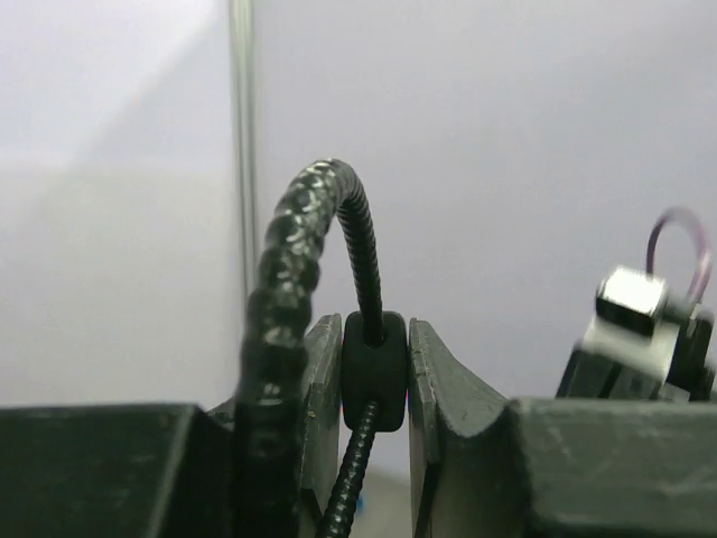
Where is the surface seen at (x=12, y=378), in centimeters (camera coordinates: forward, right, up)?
(66.9, -46.5, -14.7)

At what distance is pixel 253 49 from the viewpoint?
0.957 metres

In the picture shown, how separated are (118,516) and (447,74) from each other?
0.843 metres

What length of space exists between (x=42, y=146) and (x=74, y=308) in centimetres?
23.4

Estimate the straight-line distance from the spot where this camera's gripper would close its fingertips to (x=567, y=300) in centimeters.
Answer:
68.8

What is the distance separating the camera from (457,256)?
829 mm

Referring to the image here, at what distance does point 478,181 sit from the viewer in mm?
790

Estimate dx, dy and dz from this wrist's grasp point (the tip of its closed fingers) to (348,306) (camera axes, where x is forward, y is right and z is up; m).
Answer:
(0.800, -0.021, -0.055)

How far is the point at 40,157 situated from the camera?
677 millimetres

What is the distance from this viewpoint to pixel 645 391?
0.304m

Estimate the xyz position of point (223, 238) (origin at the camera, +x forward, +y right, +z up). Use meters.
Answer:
(0.985, -0.269, 0.062)

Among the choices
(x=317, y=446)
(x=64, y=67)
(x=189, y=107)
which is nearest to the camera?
(x=317, y=446)

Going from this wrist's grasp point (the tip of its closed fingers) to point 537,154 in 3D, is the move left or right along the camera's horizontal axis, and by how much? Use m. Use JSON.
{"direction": "right", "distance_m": 0.275}

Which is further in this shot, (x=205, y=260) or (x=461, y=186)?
(x=205, y=260)

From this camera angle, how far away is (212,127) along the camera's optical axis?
3.068 ft

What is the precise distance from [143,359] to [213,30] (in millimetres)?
611

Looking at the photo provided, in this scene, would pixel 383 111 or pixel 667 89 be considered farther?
pixel 383 111

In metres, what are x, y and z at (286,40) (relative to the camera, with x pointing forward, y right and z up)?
(0.920, -0.135, 0.431)

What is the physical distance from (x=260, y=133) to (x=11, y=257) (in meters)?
0.489

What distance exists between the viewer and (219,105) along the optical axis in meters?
0.944

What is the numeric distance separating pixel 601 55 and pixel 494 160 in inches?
8.22

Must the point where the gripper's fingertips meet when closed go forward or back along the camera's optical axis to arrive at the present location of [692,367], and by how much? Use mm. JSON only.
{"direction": "forward", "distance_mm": 222}

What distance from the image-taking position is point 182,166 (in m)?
0.882

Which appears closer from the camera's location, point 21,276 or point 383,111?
point 21,276

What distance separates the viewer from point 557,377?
778 mm

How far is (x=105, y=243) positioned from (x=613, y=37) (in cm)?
81.7

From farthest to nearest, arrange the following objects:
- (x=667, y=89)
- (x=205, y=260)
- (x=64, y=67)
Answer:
(x=205, y=260), (x=64, y=67), (x=667, y=89)
